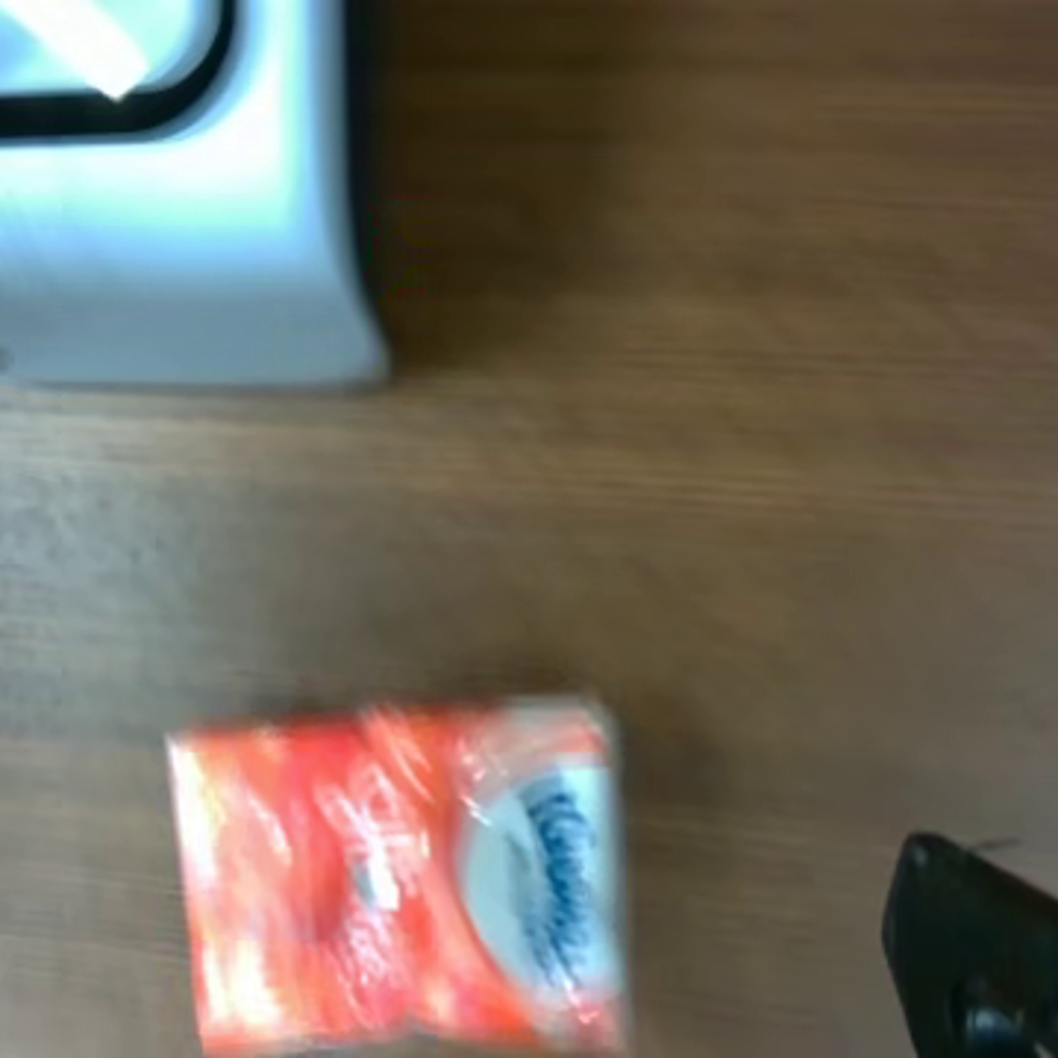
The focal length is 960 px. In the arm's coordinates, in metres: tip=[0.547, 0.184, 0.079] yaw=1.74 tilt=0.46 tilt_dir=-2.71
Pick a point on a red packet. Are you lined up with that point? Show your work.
Red packet: at (395, 833)
Going straight down, the gripper lands at: (473, 755)
Offset right in the image ~ -0.012 m
Offset up in the image ~ -0.012 m
Image right, in the arm's axes = (cos(yaw), sin(yaw)) = (cos(1.74), sin(1.74)) = (-0.168, 0.986)
Image up, in the arm's axes = (-sin(yaw), cos(yaw)) = (-0.986, -0.168)
Move = offset right * image right + offset up * image up = -0.012 * (-0.168, 0.986) + (-0.012) * (-0.986, -0.168) = (0.014, -0.010) m
New position = tip + move = (0.547, 0.184) + (0.014, -0.010) = (0.561, 0.174) m
Distance to move = sqrt(0.014**2 + (-0.010)**2) = 0.017 m
Lined up (within 0.02 m)? 0.017 < 0.02, so yes
